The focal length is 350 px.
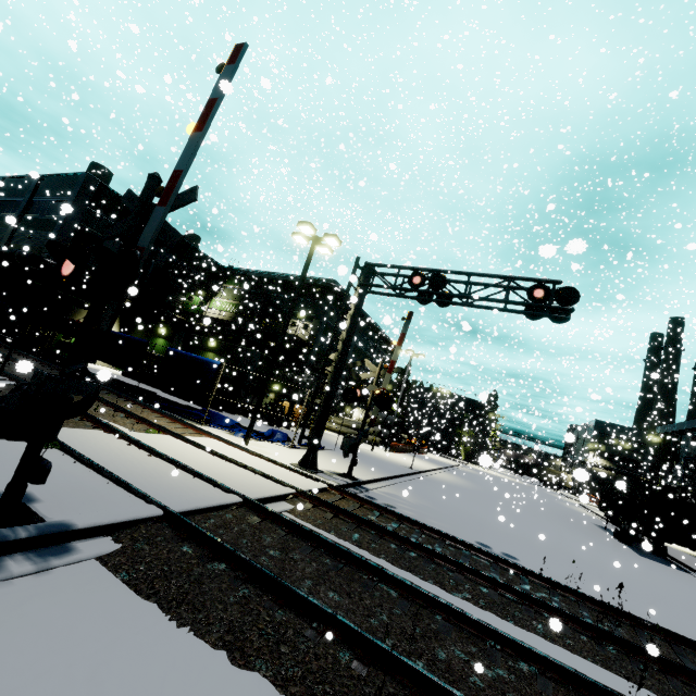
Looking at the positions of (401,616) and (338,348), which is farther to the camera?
(338,348)

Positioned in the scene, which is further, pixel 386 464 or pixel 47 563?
pixel 386 464

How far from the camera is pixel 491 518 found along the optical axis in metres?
16.9

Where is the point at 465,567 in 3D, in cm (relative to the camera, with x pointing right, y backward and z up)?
(268, -790, -498)

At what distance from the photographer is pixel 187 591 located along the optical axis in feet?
14.7

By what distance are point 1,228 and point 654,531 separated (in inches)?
2201

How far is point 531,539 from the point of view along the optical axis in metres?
14.7

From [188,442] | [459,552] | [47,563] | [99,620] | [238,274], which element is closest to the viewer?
[99,620]

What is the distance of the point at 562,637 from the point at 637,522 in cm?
2028

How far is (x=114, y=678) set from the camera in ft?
10.2

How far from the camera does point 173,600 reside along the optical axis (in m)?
4.28

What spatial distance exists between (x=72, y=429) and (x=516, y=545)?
15.0 m

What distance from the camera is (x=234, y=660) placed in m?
3.70

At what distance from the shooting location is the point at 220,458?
436 inches

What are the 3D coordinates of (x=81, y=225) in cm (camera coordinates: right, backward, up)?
(-2245, -2927, 1029)

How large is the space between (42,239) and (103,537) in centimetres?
3444

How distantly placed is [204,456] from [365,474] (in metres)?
8.29

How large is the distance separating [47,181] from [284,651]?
43037 mm

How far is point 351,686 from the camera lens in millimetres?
3730

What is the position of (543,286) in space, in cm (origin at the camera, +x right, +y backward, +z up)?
(632, -1127, 199)

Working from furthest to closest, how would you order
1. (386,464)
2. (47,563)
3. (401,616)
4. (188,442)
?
(386,464) > (188,442) > (401,616) > (47,563)

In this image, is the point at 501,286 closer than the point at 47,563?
No

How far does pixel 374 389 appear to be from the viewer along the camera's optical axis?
14.8 metres
